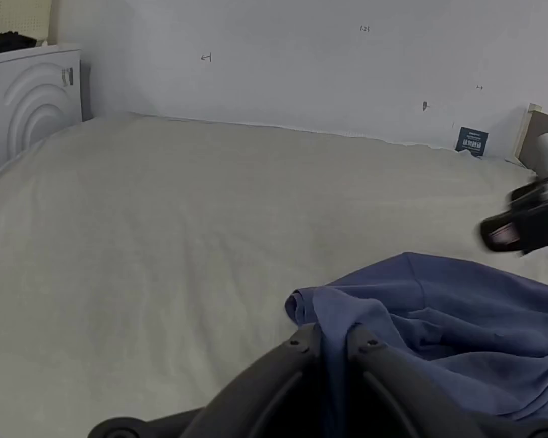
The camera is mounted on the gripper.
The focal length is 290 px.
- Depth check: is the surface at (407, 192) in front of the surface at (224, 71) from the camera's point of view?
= Yep
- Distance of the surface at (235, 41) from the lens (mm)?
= 1055
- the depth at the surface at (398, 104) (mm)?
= 1124
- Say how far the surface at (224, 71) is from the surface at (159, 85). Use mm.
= 315
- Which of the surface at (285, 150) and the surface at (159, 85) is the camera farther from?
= surface at (159, 85)
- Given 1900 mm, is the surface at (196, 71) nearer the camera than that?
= Yep
